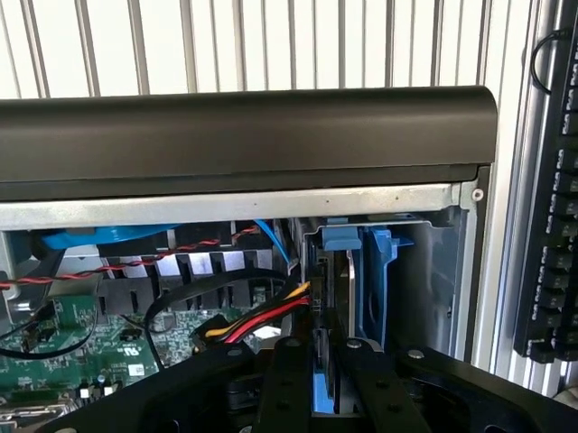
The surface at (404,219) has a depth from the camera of 16.4 centimetres.
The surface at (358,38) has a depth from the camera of 29.2 centimetres.
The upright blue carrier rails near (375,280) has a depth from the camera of 20.8 centimetres.
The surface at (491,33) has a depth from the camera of 29.6 centimetres.
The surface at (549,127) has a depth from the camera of 30.8 centimetres.
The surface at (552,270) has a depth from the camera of 31.3 centimetres.
